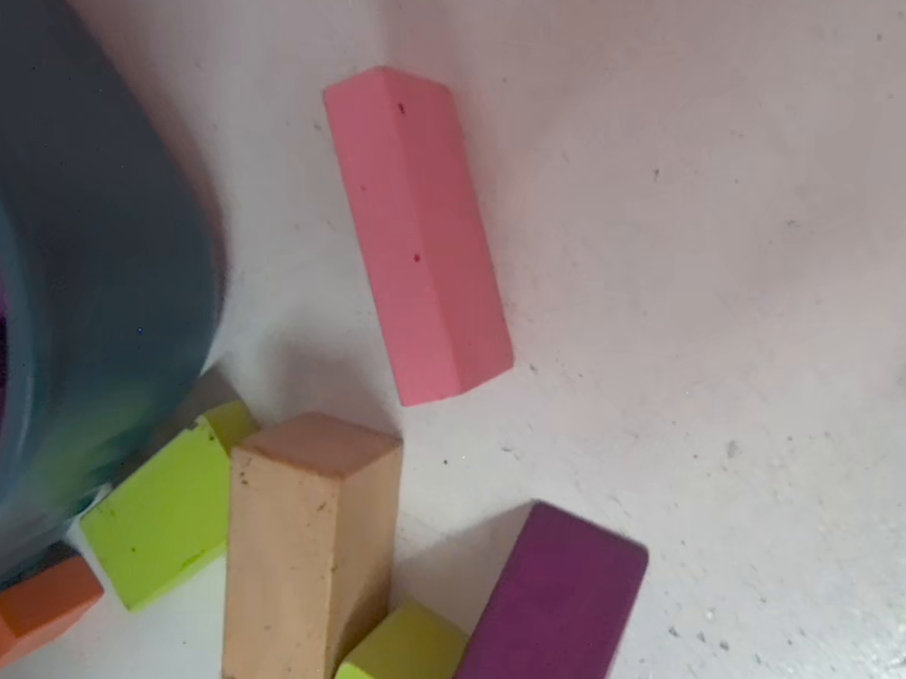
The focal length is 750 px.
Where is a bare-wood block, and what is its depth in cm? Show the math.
Pixel: (317, 471)
Endpoints: (228, 560), (390, 572)
Apparent size = √((390 - 228)² + (572 - 560)²) = 162 px
Actual size ≈ 3.8 cm
Distance = focal length · actual size / apparent size = 750 · 3.8 / 162 = 17.6 cm
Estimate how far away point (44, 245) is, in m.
0.137
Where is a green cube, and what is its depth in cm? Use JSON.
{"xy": [393, 677], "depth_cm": 17.4}
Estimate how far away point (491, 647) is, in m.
0.162
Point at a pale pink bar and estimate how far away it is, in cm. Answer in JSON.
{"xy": [393, 112], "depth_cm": 14.3}
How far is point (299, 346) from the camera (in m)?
0.197
